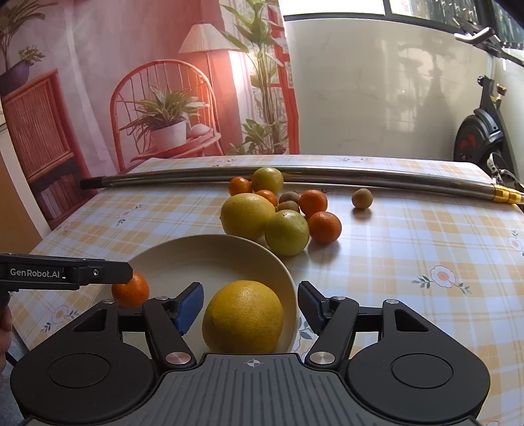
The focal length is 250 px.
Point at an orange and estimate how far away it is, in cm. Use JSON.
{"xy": [324, 225], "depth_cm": 25.0}
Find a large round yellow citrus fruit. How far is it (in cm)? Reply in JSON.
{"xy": [242, 320], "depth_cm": 12.9}
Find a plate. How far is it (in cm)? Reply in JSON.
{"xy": [215, 261], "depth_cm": 25.6}
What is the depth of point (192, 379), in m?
0.050
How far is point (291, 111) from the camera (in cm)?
114.6
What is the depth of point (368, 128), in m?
1.216
